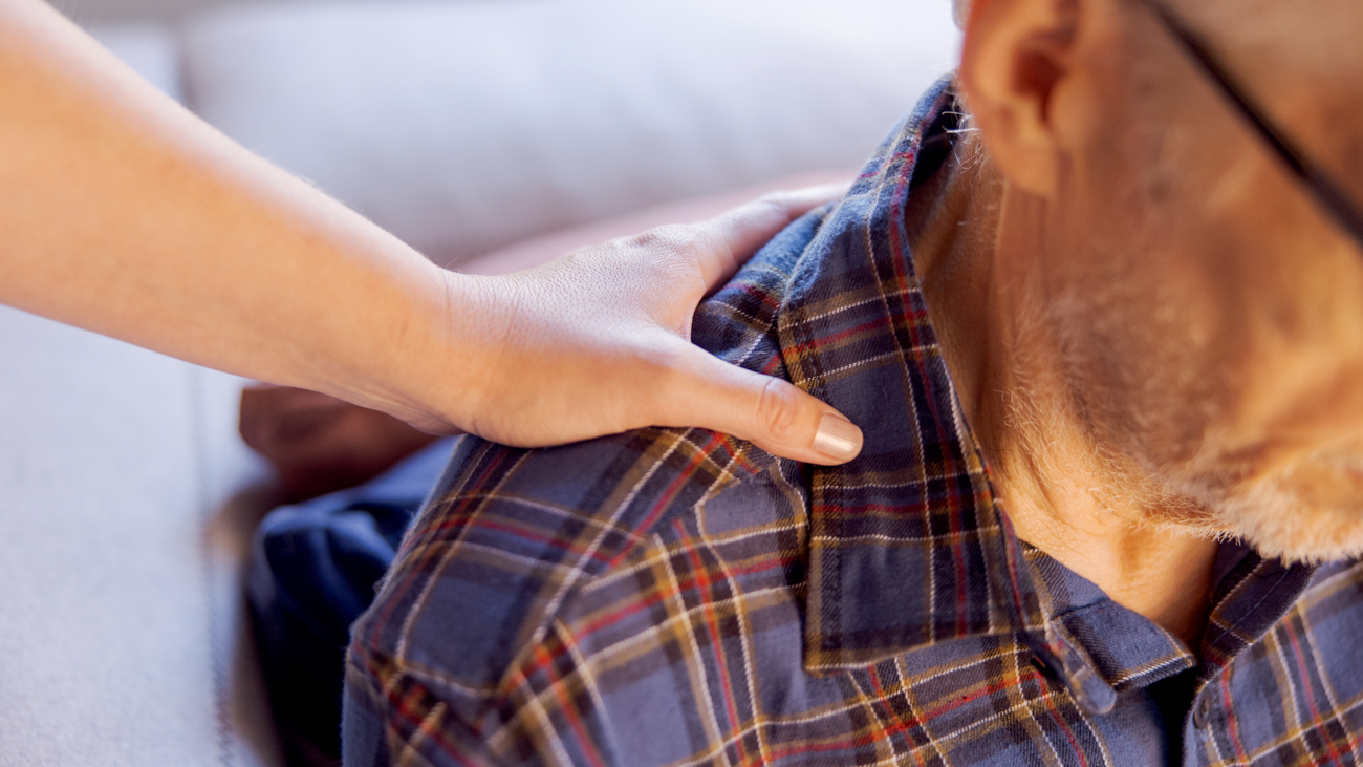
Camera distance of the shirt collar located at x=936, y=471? 0.325 m
